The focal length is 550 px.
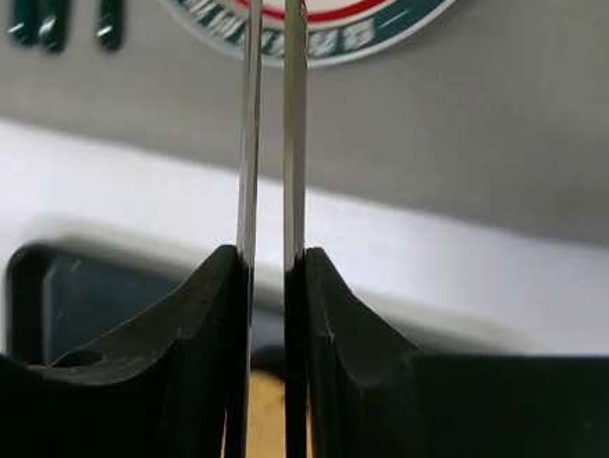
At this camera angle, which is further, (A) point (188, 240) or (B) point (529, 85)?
(A) point (188, 240)

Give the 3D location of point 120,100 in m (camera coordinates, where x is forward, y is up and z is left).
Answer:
(0.319, 0.076, 0.110)

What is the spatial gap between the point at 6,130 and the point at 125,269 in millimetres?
133

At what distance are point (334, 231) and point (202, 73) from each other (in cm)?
11.4

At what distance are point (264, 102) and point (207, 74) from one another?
35 millimetres

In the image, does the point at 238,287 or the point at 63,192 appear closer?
the point at 238,287

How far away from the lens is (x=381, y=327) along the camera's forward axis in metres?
0.092

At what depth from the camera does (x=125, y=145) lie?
0.328 metres

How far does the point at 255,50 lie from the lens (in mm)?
267

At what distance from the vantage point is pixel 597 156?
239 millimetres

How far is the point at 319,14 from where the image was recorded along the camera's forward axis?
260 mm

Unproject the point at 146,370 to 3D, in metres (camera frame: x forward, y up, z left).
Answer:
(0.067, -0.017, 0.019)

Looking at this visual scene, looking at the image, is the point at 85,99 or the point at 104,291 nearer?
the point at 85,99

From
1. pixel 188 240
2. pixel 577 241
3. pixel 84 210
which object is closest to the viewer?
pixel 577 241

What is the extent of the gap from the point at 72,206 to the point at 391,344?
1.067ft

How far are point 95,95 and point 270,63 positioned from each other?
118 mm

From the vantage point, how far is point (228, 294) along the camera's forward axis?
127mm

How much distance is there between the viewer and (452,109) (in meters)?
0.255

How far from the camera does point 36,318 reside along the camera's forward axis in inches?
15.34

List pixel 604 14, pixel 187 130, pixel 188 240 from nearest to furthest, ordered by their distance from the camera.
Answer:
pixel 604 14
pixel 187 130
pixel 188 240

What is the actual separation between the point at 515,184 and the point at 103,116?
23.7 cm

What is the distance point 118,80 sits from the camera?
316mm

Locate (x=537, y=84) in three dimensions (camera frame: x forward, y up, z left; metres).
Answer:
(0.241, 0.065, -0.104)
